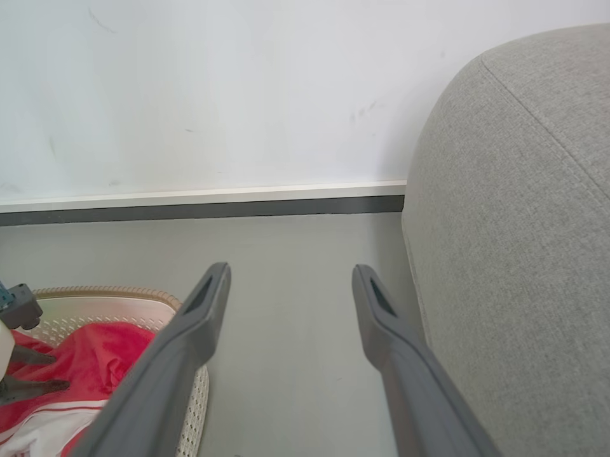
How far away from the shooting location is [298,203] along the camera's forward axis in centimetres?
61.7

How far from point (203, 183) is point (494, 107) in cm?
49.8

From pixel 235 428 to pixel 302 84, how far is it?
1.589ft

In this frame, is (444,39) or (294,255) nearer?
(444,39)

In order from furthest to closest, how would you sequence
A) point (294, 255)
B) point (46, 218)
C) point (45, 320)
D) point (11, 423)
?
point (46, 218)
point (294, 255)
point (45, 320)
point (11, 423)

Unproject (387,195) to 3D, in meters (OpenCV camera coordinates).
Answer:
(0.151, -0.061, 0.582)

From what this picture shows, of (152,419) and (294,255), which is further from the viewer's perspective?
(294,255)

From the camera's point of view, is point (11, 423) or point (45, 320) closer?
point (11, 423)

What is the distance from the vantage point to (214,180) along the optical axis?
0.60 meters

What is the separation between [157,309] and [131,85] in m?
0.36

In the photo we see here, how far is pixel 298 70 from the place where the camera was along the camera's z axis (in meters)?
0.46

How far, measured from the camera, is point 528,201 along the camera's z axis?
0.605 ft

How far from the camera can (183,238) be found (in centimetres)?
62.9

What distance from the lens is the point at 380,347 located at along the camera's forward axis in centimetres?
8.1

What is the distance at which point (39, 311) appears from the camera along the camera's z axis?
300mm

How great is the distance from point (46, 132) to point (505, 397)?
744 millimetres

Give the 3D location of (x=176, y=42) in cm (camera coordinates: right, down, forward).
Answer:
(-18.0, -26.0, 44.1)

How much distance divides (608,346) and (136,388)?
6.79 inches

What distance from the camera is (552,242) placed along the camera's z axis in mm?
161

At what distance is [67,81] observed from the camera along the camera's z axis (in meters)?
0.48

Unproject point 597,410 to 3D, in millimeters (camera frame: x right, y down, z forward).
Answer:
(119, 74, 117)

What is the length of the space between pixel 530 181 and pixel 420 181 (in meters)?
0.16

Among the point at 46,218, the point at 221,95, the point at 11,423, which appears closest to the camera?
the point at 11,423
